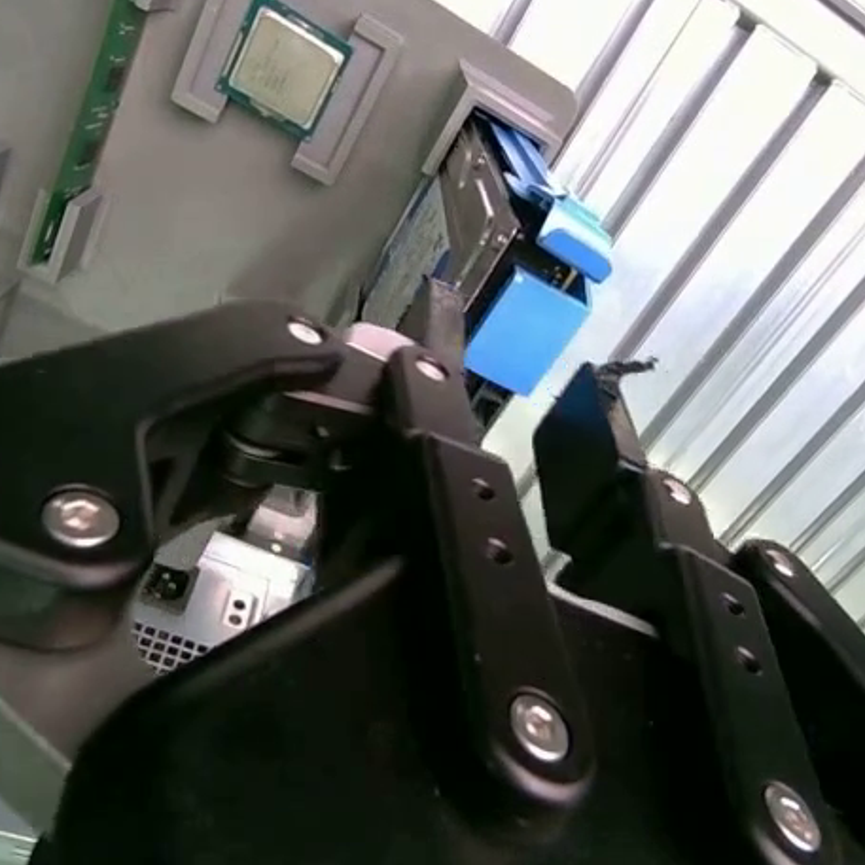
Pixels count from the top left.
- Can you estimate how wide the processor chip actually is? No need to be exact.
- 0.04 meters
- please estimate depth for the processor chip
No need to be exact.
- 0.26 meters
